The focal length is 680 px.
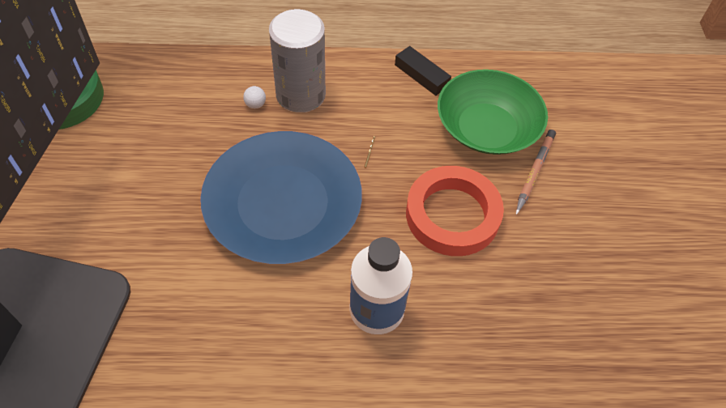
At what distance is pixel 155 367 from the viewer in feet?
2.277

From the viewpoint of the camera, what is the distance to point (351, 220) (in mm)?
777

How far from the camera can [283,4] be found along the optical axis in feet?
6.712

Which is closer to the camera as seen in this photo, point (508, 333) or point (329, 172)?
point (508, 333)

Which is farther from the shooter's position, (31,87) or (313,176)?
(313,176)

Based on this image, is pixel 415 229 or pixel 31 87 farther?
pixel 415 229

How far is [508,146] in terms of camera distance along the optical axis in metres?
0.860

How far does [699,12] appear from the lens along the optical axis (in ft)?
6.863

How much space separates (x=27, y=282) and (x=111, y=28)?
141.6cm

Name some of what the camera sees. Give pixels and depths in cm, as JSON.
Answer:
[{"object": "bottle", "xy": [379, 286], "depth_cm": 64.4}, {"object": "bowl", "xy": [492, 112], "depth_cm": 89.7}, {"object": "can", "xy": [298, 60], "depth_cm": 80.6}]

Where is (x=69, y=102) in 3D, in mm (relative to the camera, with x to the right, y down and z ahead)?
(-298, -103, 686)

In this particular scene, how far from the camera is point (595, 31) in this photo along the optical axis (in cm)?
202.7

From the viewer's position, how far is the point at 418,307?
74.2cm

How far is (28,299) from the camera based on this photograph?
0.720 m

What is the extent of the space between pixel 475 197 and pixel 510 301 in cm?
13.9

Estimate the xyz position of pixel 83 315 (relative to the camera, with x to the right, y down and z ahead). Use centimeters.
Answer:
(-29.4, 11.7, 71.2)

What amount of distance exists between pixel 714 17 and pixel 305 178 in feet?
5.488

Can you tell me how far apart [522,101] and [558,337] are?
32.2cm
